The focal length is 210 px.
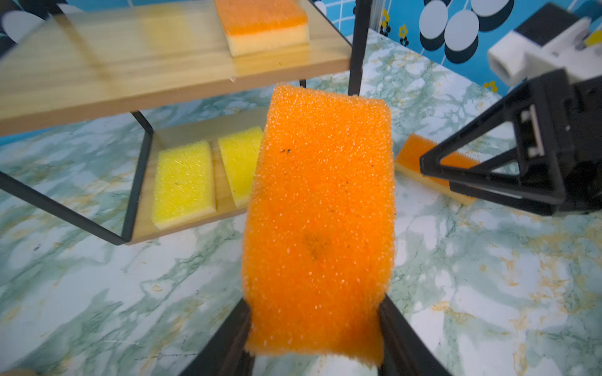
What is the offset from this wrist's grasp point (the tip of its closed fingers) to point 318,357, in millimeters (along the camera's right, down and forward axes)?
(4, 112, 107)

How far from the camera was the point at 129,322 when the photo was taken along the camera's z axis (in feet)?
0.719

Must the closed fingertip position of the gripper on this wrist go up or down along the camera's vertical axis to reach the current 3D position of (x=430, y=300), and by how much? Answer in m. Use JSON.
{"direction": "down", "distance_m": 0.076}

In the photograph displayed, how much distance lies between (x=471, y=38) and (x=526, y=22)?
1.382 feet

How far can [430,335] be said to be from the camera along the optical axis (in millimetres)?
209

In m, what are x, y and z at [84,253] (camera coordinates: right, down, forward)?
(-0.284, 0.092, 0.261)

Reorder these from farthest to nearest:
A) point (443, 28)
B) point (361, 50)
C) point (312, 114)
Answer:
point (443, 28) → point (361, 50) → point (312, 114)

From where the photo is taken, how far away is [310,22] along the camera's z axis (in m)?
0.219

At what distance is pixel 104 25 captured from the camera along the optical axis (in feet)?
0.722

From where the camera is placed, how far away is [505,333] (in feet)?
0.687

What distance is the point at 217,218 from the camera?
28.1cm

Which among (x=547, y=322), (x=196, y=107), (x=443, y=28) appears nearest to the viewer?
(x=547, y=322)

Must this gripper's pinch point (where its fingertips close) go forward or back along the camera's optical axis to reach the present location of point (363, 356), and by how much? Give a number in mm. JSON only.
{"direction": "back", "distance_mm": 19}

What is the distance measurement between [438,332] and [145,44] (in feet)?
1.249

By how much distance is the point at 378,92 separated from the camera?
1.482 feet

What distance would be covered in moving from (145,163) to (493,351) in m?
0.482

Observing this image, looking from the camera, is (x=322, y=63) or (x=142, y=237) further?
(x=142, y=237)

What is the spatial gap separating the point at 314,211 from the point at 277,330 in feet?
0.139

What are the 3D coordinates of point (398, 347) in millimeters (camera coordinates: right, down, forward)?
(26, 50, 65)

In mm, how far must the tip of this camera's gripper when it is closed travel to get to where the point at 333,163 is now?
57

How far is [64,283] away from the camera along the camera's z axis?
9.51 inches

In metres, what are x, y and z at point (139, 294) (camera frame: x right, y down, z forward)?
(-0.195, 0.124, 0.234)

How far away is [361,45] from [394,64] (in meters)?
0.421

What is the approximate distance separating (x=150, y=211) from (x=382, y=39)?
664 mm

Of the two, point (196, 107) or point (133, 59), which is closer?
point (133, 59)

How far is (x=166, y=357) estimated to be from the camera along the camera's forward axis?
0.202 meters

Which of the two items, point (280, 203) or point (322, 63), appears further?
point (322, 63)
